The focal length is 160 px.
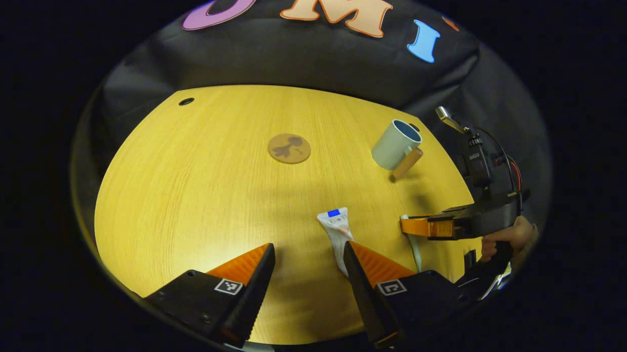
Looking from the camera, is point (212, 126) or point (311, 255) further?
point (212, 126)

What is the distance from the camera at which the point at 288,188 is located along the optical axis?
25.1 centimetres

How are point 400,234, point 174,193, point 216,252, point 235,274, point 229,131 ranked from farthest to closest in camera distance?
point 229,131, point 400,234, point 174,193, point 216,252, point 235,274

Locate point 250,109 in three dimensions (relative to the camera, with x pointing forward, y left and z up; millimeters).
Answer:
(373, 165, 200)

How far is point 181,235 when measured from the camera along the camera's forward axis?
0.15m

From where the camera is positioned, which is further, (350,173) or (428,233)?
(350,173)

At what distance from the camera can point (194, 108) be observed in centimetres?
33.7

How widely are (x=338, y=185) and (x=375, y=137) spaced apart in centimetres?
22.9

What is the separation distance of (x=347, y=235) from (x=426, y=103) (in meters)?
0.86

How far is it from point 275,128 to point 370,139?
0.24 meters

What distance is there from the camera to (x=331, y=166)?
30.2cm

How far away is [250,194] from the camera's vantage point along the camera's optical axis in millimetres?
227

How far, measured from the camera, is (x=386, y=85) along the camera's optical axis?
1.752 ft

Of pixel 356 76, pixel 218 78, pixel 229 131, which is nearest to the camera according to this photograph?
pixel 229 131

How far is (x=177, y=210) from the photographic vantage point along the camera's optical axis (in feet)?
0.57

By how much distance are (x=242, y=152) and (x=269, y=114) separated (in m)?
0.16

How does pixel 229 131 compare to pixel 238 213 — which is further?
pixel 229 131

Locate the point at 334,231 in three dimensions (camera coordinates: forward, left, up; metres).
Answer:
(0.202, -0.028, -0.083)

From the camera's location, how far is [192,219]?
175 millimetres

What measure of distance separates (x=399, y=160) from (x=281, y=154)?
238 millimetres

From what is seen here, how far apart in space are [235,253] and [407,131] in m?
0.40

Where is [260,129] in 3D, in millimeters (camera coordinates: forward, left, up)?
(323, 114, 113)

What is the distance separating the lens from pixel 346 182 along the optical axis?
11.25 inches
